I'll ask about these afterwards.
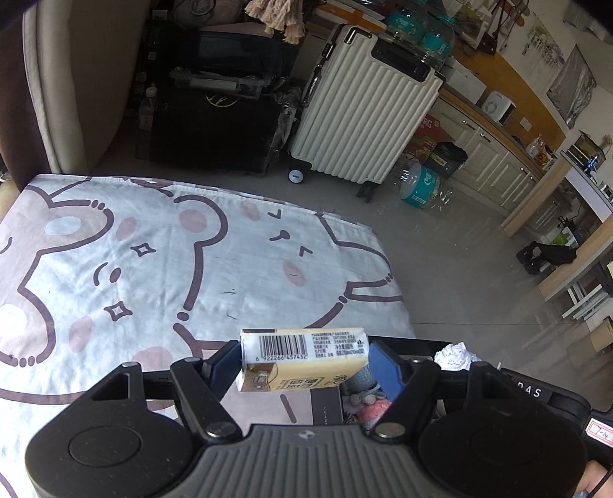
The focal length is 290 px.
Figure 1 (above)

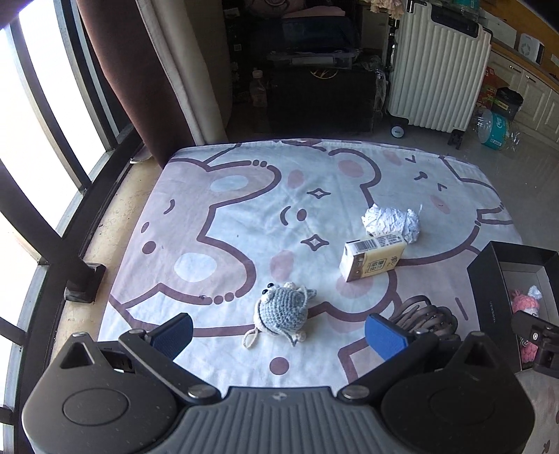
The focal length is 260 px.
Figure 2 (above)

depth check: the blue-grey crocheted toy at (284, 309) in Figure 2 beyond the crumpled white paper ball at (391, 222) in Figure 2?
no

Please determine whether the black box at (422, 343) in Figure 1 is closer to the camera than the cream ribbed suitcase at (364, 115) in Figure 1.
yes

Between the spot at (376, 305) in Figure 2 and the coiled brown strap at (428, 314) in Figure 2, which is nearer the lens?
coiled brown strap at (428, 314) in Figure 2

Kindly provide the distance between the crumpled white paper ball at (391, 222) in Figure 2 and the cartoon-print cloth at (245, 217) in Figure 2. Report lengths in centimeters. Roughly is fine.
21

